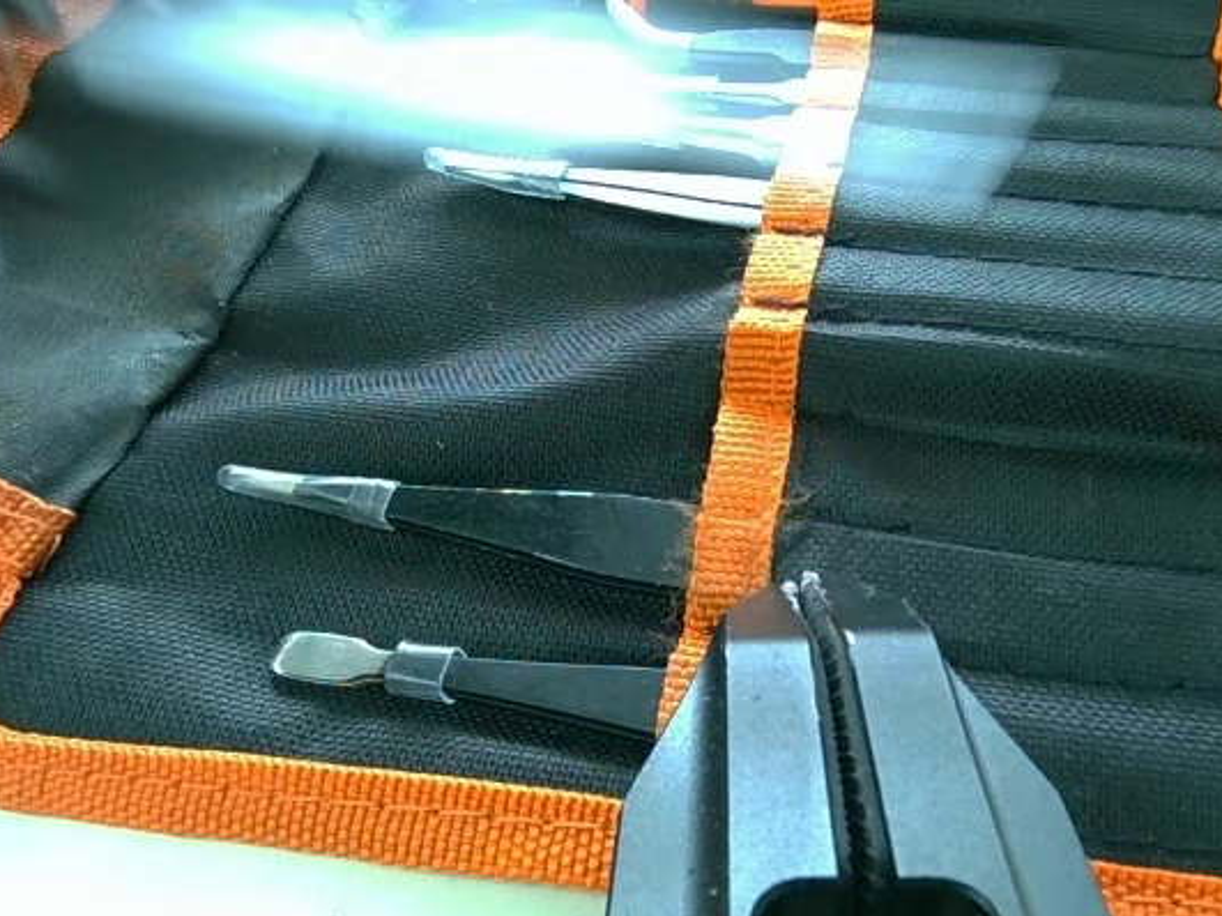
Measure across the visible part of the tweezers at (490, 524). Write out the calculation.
True size ≈ 5.8 cm
Opposite edges: (246, 495), (685, 547)
Size in the image = √((685 − 246)² + (547 − 495)²) = 442 px
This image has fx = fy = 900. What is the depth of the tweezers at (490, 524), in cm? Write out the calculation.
Distance from the camera = focal length × true size ÷ size in the image = 900 × 5.8 ÷ 442 = 11.8 cm
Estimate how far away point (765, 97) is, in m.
0.14
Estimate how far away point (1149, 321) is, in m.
0.11
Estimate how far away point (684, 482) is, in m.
0.12
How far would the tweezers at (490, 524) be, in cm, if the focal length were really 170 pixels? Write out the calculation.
Distance from the camera = focal length × true size ÷ size in the image = 170 × 5.8 ÷ 442 = 2.2 cm
